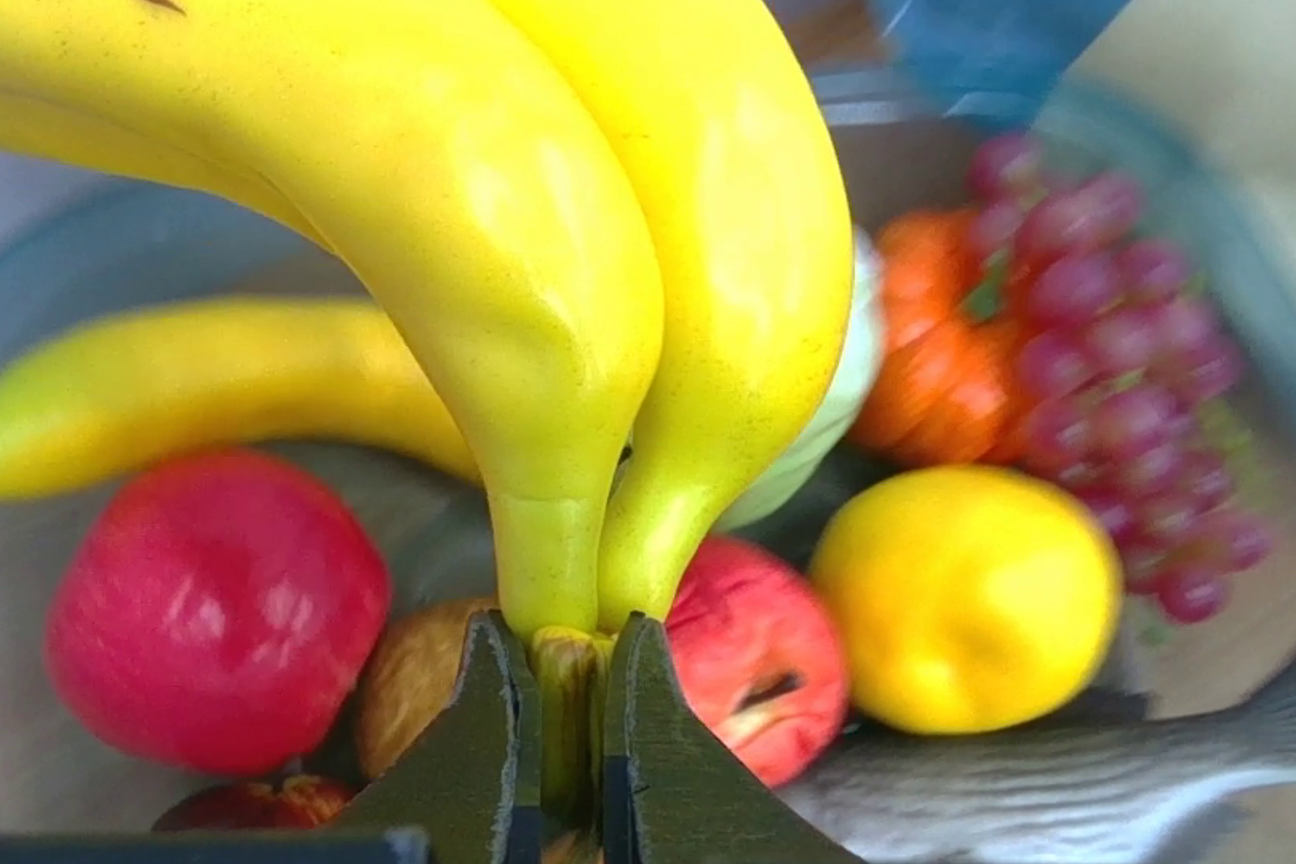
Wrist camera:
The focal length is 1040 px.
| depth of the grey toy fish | 26.6 cm |
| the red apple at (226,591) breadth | 6.9 cm |
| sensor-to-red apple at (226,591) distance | 23.1 cm |
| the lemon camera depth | 26.0 cm |
